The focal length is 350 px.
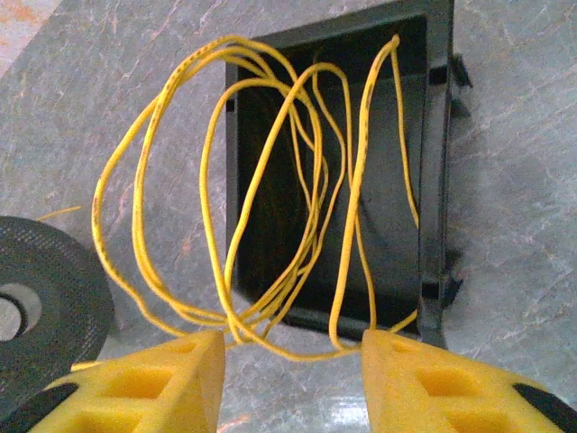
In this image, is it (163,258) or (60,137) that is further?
(60,137)

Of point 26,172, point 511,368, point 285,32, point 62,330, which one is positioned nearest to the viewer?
point 285,32

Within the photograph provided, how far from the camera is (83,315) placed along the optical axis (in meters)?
0.380

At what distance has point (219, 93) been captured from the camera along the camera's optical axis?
309 millimetres

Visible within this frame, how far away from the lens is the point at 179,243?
0.351 m

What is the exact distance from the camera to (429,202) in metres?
0.148

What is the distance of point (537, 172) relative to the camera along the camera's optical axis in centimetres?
19.1

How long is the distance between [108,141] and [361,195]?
0.315m

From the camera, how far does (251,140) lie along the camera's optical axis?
21.0 cm

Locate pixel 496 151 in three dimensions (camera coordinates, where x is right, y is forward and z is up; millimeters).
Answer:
(117, 200, 36)

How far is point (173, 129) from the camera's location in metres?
0.345

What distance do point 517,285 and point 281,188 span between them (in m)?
0.157

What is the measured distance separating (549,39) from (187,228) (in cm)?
30.6

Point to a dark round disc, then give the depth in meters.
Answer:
[54,289], 0.372 meters

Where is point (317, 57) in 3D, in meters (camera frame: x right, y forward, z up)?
(0.014, 0.187, 0.083)

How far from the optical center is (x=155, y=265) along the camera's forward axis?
37.5cm

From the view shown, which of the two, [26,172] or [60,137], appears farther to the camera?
[26,172]

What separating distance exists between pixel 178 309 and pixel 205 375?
0.336 ft
